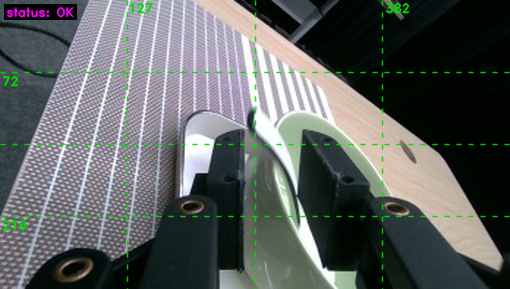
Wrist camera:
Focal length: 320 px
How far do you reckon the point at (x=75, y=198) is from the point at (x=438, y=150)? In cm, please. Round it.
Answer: 181
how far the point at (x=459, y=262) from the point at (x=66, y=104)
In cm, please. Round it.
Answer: 18
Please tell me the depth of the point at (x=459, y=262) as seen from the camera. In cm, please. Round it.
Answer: 5
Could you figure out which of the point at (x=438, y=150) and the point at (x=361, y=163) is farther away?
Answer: point at (x=438, y=150)
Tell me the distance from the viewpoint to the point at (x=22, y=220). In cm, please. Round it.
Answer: 13
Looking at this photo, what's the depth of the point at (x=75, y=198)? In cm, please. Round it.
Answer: 15
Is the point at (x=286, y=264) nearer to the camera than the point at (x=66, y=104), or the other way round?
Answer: point at (x=286, y=264)
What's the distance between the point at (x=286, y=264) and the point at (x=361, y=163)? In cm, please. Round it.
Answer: 11
